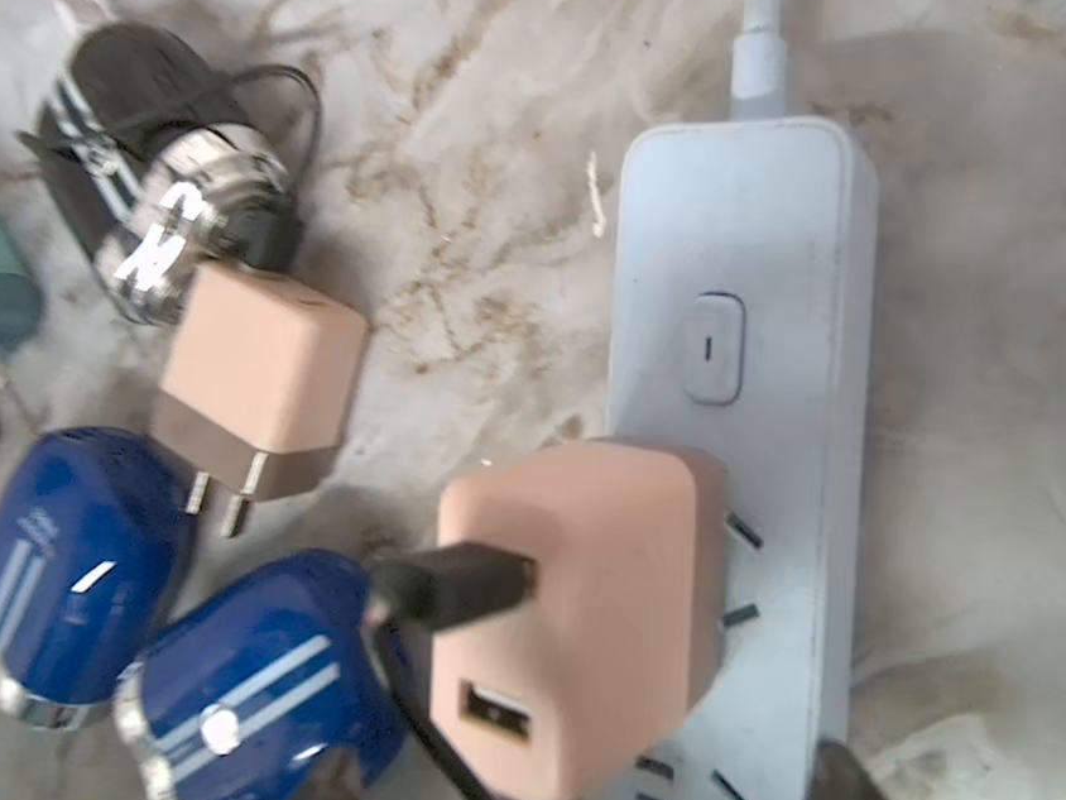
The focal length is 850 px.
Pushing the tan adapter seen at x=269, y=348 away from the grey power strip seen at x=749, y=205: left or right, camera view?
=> left
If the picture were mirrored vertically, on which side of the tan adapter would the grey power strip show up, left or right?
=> right
